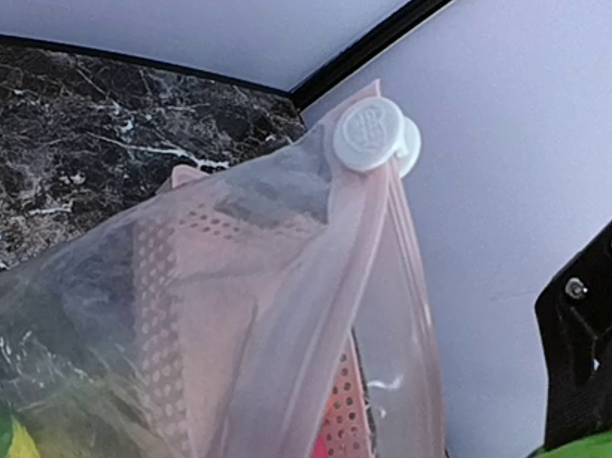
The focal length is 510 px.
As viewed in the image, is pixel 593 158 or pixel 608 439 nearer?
pixel 608 439

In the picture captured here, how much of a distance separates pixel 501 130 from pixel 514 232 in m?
0.154

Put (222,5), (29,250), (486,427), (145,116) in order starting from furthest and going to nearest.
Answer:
(486,427) → (222,5) → (145,116) → (29,250)

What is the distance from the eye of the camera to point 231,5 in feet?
2.016

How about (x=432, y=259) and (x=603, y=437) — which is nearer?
(x=603, y=437)

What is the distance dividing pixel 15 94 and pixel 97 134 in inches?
3.75

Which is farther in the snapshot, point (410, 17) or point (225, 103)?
point (410, 17)

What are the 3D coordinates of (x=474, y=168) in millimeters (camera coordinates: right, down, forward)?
(260, -95, 760)

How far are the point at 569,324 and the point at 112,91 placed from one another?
20.69 inches

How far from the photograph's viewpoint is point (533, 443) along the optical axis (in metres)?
0.701

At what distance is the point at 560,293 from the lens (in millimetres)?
140

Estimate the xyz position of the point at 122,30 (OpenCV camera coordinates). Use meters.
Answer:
(-0.214, -0.245, 0.560)

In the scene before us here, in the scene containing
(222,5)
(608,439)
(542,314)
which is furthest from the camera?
(222,5)

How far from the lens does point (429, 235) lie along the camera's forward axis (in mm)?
806

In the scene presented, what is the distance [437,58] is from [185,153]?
45.4 centimetres

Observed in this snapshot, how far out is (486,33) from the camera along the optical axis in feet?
2.416

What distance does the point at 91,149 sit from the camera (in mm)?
468

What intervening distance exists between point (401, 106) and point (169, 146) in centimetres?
42.7

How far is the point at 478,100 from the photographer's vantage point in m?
0.751

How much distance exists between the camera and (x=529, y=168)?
2.331ft

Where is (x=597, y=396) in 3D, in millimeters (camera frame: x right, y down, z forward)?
(59, 31, 87)

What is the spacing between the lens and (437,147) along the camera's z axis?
2.605 feet

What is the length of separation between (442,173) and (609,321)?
0.684 m
